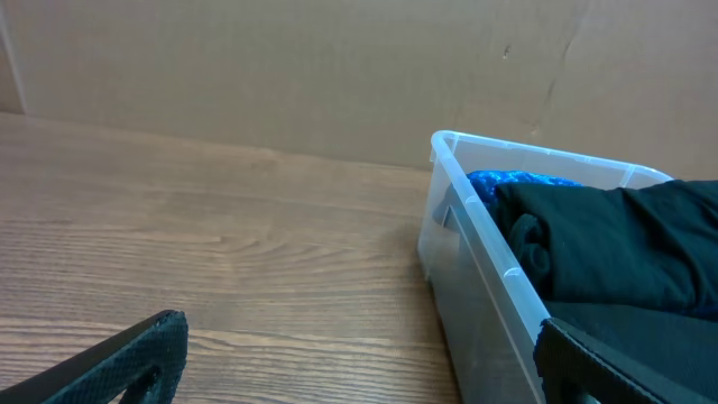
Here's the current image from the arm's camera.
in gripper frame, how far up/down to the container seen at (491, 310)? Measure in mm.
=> down: 83
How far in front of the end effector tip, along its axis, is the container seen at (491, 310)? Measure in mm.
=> 99
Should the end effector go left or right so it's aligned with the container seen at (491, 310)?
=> right
